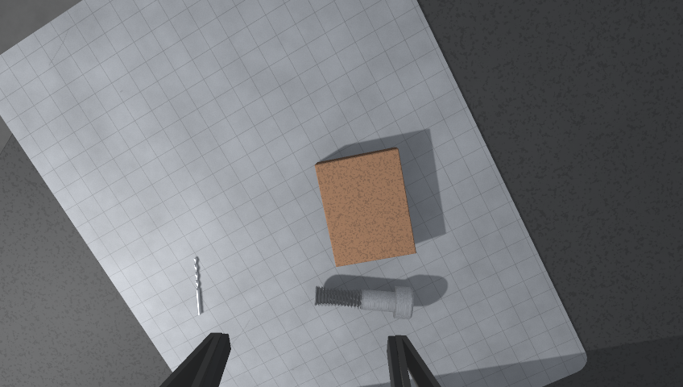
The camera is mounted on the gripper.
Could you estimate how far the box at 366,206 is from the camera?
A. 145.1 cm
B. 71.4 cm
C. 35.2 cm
C
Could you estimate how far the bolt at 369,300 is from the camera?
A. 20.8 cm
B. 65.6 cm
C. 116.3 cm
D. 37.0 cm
D
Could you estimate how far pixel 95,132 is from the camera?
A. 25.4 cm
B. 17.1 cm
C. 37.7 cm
C
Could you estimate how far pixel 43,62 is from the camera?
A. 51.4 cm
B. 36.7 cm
B
